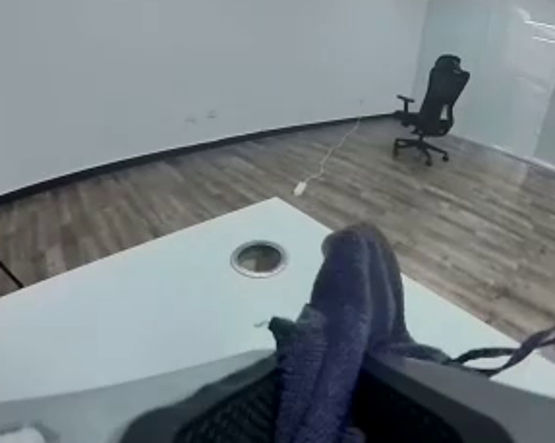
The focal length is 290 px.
Query: The spot at (482,80) is how far from the camera, in metres? Return JSON.
Result: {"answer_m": 3.24}
Query: Can you tell if the spot at (99,111) is closer to the camera than the spot at (383,39)? Return JSON.
Result: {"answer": true}
Query: Determine whether the spot at (552,196) or the spot at (368,99) is closer to the camera. Return JSON.
Result: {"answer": "spot at (552,196)"}
Query: Looking at this photo, what's the depth of the spot at (381,124), in metres? Return JSON.
Result: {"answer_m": 3.93}
Query: Guess how far the spot at (393,6) is from the lens. (Unit: metres) Return JSON.
Result: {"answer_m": 3.29}
